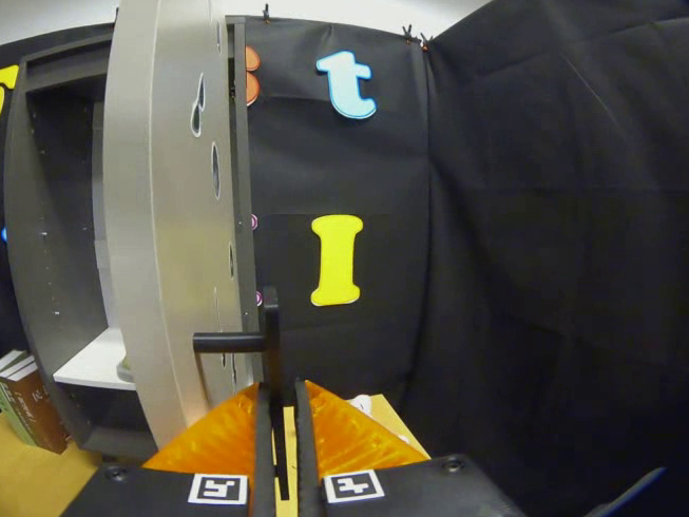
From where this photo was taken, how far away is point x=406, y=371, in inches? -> 54.5 in
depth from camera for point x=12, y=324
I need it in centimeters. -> 48.9 cm
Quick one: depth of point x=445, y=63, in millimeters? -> 973 mm
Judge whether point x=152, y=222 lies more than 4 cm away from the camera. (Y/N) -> Y
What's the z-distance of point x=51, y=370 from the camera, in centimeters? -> 32.3 cm
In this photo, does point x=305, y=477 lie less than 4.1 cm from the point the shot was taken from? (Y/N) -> N
